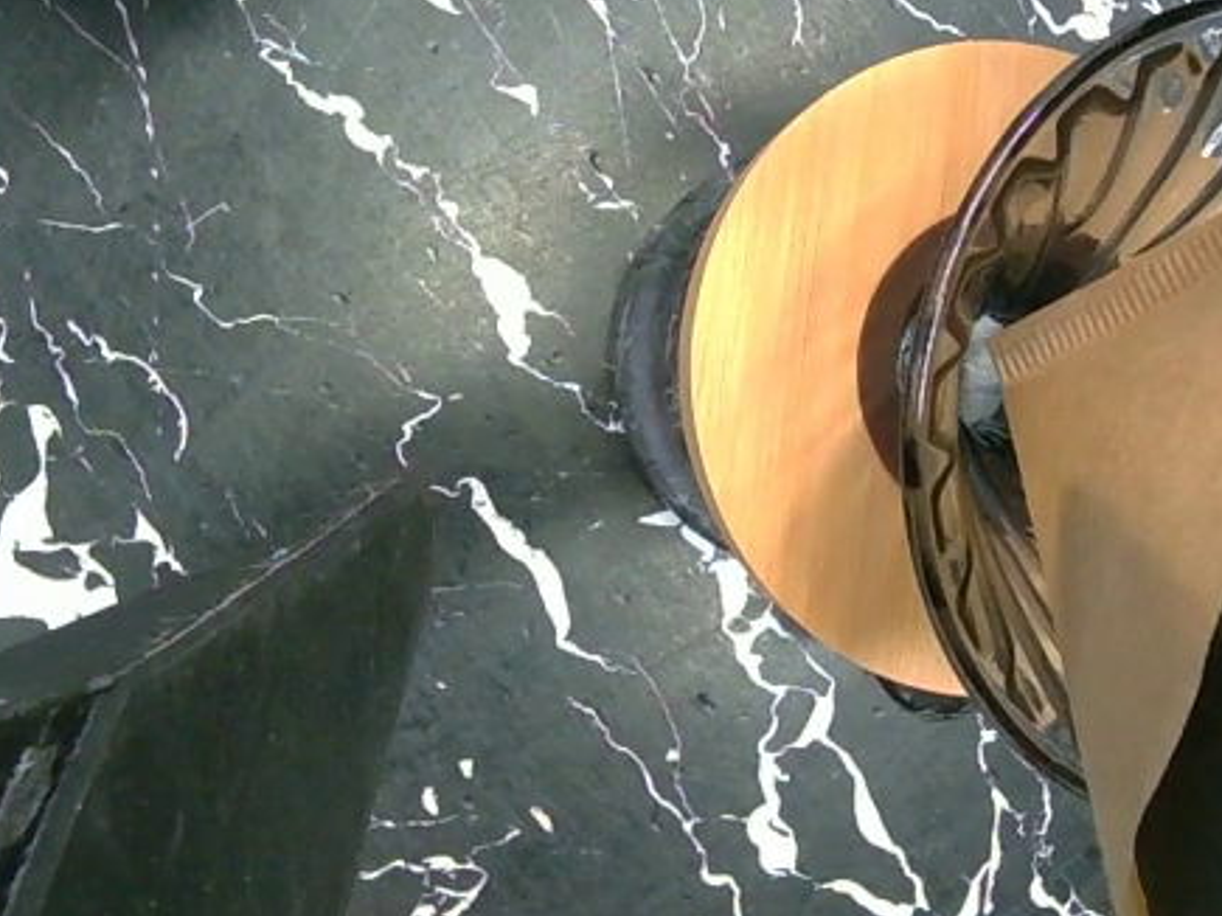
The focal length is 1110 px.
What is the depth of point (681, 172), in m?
0.29
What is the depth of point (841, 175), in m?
0.19
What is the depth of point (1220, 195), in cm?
16.4
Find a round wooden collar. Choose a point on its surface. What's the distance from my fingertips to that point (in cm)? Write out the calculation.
Where the fingertips would meet: pixel (744, 507), depth: about 14.9 cm
Round wooden collar: pixel (824, 234), depth: about 19.2 cm
Forward = object depth - fingertip depth = 19.2 - 14.9 = 4.3 cm
Right of the fingertips: about 1.3 cm
Down from the fingertips: about -4.2 cm
Distance = sqrt(forward^2 + right^2 + down^2) = sqrt(4.3^2 + 1.3^2 + (-4.2)^2) = 6.1 cm
